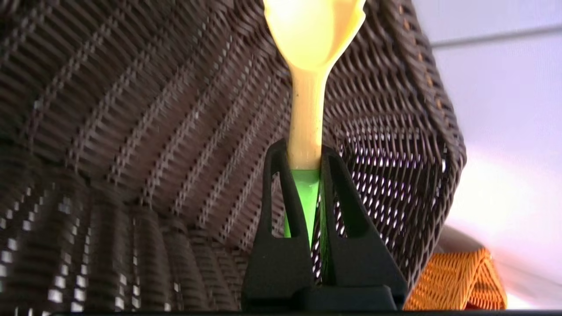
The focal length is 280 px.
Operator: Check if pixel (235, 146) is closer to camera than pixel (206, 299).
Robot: no
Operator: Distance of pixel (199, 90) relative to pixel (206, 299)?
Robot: 12.3 cm
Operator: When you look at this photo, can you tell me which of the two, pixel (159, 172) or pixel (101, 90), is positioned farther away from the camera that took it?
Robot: pixel (159, 172)
